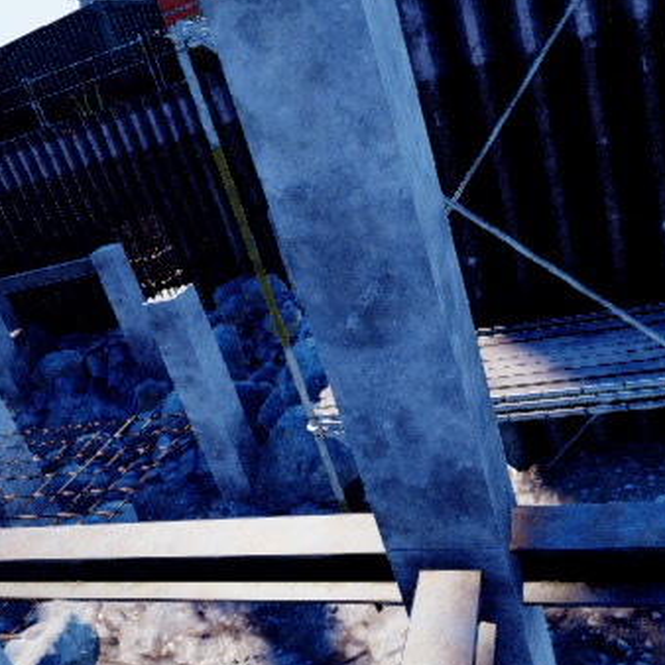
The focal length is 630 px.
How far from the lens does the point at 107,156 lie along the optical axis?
17114mm

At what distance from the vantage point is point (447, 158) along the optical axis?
6.65 m

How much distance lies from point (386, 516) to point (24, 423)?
55.5ft

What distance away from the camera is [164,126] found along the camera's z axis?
16.2m

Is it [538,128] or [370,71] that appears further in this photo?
[538,128]

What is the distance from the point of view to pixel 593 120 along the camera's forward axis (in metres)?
6.08

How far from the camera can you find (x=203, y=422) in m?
10.2

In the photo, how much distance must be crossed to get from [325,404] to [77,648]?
13.9 ft

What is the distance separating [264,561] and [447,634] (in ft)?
4.81

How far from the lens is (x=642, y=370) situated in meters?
5.71

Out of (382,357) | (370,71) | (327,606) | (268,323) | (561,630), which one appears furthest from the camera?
(268,323)

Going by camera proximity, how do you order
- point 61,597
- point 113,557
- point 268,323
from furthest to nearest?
point 268,323 → point 61,597 → point 113,557

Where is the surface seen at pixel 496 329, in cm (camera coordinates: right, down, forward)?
(191, -6, 724)

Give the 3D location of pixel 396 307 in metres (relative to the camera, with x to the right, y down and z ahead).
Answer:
(0.28, -0.11, 2.68)

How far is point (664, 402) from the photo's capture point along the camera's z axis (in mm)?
5485

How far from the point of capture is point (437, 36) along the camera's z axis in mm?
6214

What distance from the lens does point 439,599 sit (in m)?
3.13

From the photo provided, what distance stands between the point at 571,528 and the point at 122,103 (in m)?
16.3

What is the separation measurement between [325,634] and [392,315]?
20.9 ft

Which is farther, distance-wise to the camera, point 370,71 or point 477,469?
point 477,469

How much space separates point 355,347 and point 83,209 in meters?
17.3

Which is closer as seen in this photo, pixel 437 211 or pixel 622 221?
pixel 437 211

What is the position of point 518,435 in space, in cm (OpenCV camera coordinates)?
(235, 127, 795)
